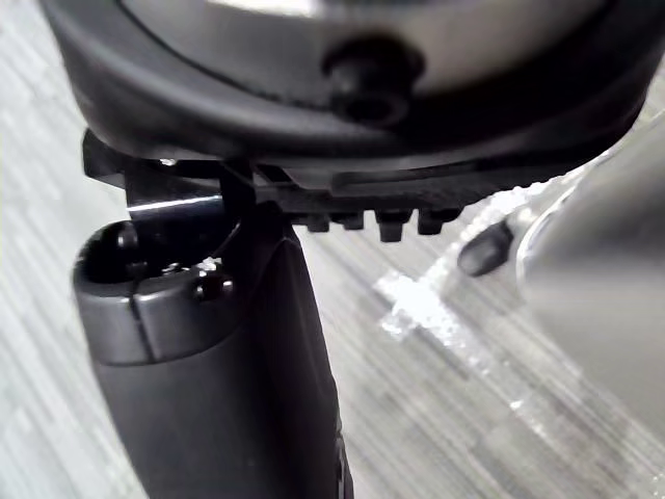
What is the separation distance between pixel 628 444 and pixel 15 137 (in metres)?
1.550

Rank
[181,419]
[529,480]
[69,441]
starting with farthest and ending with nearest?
[69,441], [529,480], [181,419]

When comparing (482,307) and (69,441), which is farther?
(69,441)

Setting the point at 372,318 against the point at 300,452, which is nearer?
the point at 300,452

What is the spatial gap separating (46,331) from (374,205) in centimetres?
107.0

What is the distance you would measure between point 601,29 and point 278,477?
0.094 meters

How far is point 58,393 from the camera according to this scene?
0.791 metres

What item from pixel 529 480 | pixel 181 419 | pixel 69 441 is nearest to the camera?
pixel 181 419

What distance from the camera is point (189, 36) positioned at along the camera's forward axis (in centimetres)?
4.4

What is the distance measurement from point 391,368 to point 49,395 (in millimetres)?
881

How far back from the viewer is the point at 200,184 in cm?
5.8

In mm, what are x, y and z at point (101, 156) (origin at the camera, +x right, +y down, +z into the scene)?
(-47, -20, 62)

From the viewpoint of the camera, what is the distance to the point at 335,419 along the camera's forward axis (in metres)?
0.088

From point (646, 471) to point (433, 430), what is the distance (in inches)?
13.44

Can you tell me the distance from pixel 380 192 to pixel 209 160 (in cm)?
3.7

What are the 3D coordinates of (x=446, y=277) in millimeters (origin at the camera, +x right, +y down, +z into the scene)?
(201, 43, 583)

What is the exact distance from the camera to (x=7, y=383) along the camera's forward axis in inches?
31.97

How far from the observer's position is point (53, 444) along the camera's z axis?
0.790 metres

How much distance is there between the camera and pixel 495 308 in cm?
55.9

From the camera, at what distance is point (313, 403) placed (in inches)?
2.93

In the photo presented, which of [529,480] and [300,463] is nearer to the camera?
[300,463]

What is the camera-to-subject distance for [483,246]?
0.537 metres

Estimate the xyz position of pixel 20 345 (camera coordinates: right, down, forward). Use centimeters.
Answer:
(-83.7, 24.1, 80.9)
